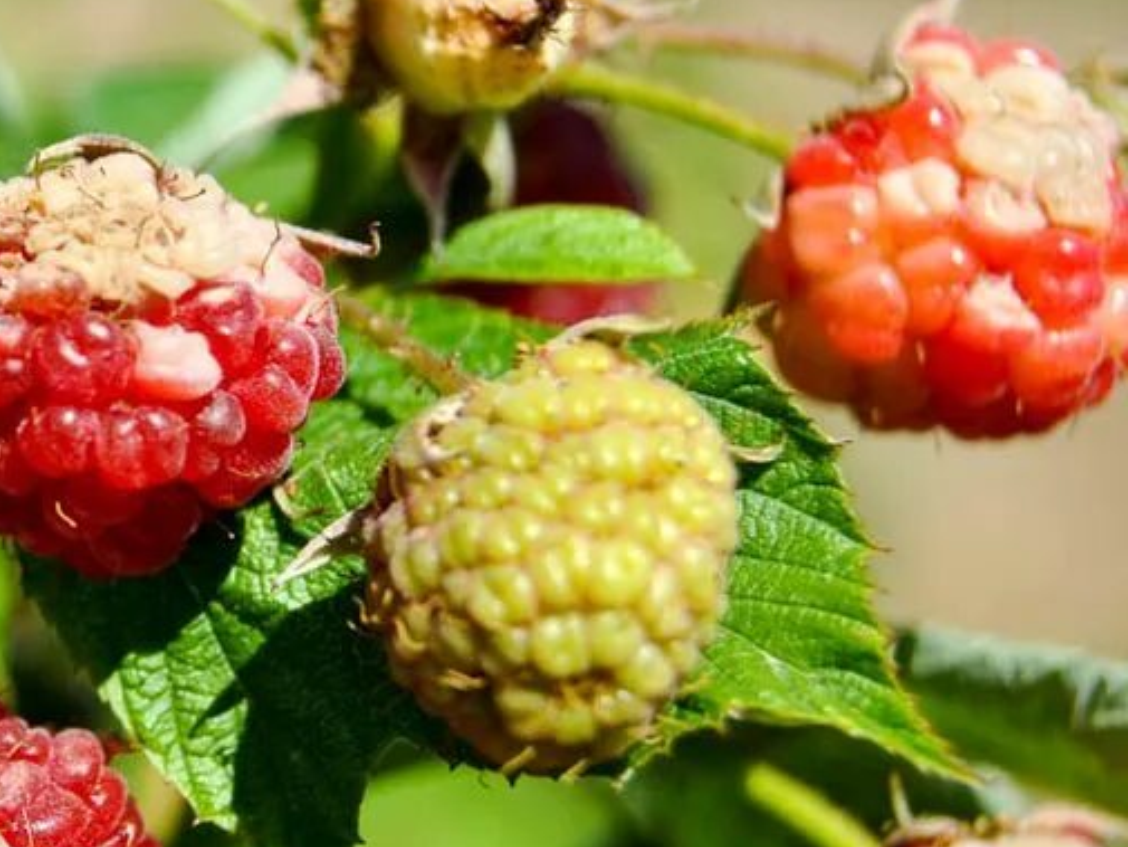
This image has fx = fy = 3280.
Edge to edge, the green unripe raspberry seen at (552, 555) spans 1.6 cm.
